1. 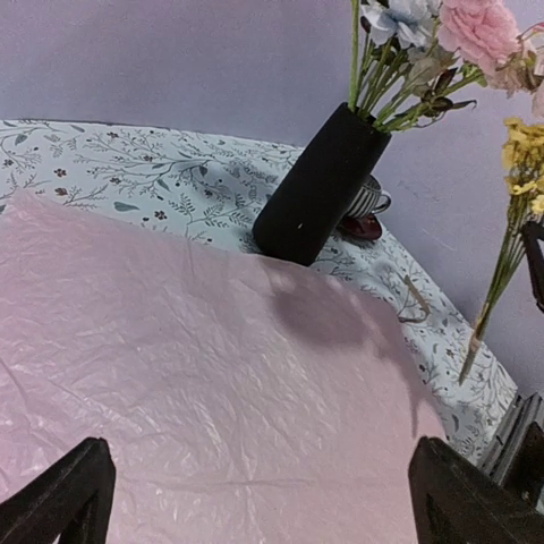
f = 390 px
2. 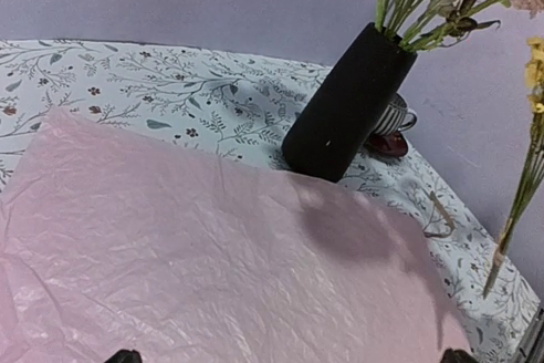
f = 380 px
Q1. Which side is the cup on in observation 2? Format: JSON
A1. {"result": "right"}

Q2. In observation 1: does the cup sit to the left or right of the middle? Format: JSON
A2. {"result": "right"}

